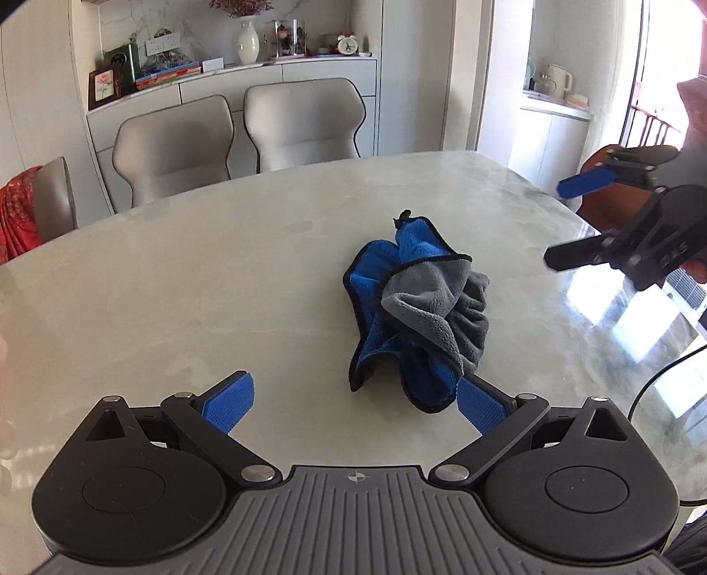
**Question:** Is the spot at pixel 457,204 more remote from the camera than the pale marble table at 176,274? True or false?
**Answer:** True.

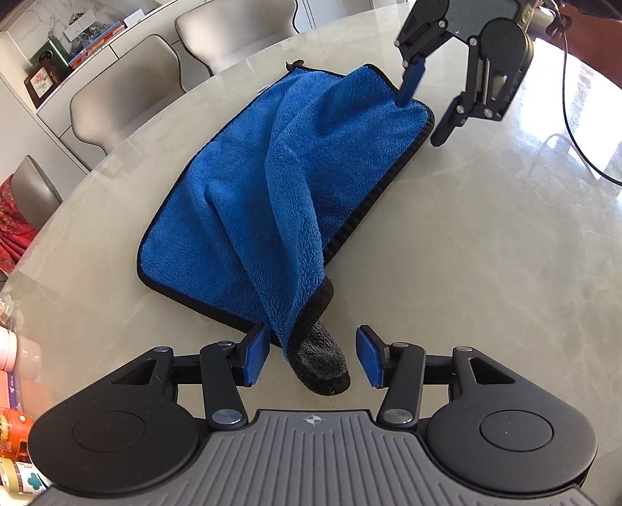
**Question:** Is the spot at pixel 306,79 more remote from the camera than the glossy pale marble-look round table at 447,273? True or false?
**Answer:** True.

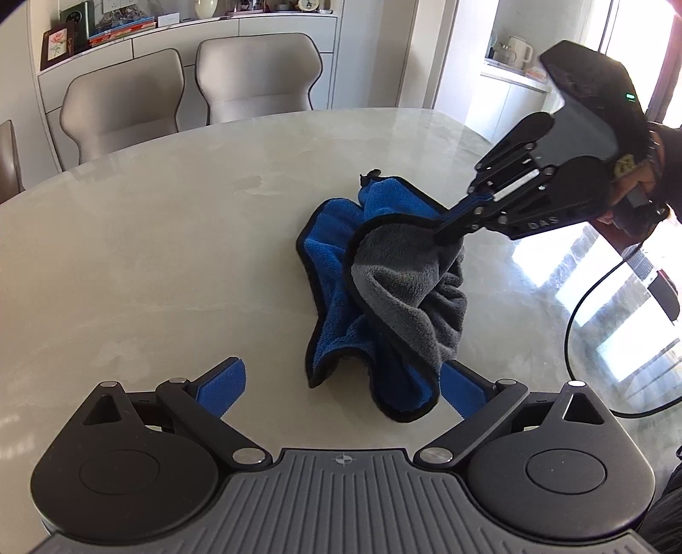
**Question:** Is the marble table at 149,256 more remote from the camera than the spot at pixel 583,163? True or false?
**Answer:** True.

